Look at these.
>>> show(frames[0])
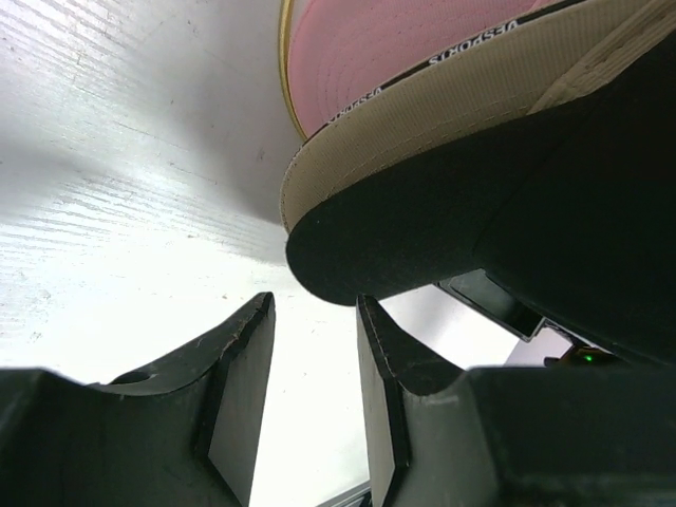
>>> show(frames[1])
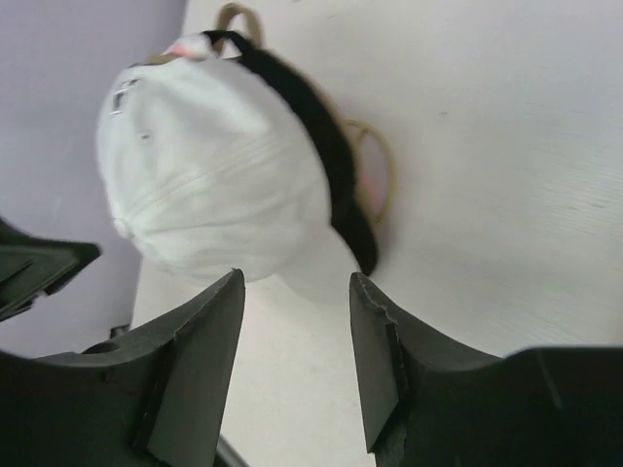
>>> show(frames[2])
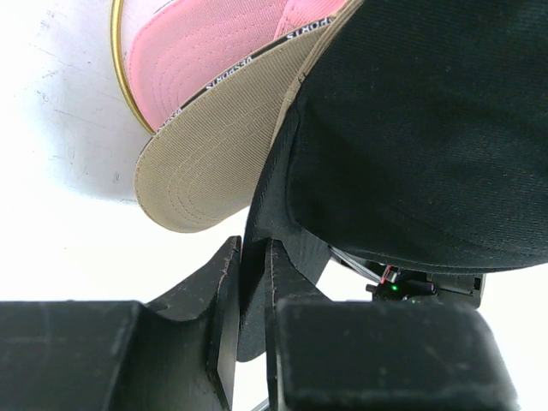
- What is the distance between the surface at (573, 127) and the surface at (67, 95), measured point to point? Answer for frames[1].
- 67.8 centimetres.
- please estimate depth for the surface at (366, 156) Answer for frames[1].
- 42.6 centimetres.
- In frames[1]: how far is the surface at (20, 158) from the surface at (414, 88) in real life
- 59.2 centimetres.
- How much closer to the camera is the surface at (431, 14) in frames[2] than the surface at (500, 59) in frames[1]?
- 25.0 centimetres.
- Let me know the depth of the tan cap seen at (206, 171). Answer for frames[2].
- 14.4 centimetres.
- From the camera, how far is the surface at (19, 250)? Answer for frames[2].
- 18.2 centimetres.
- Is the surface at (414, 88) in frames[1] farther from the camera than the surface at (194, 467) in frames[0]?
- Yes.
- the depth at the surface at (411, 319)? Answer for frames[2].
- 3.5 centimetres.
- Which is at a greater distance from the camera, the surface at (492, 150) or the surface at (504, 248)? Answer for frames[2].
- The surface at (504, 248).
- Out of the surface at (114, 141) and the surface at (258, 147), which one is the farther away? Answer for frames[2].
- The surface at (114, 141).
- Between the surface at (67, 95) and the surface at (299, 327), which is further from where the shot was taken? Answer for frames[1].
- The surface at (67, 95).
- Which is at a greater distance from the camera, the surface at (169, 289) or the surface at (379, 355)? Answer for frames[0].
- The surface at (169, 289).
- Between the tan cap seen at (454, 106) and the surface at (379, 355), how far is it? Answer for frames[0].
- 6.8 centimetres.
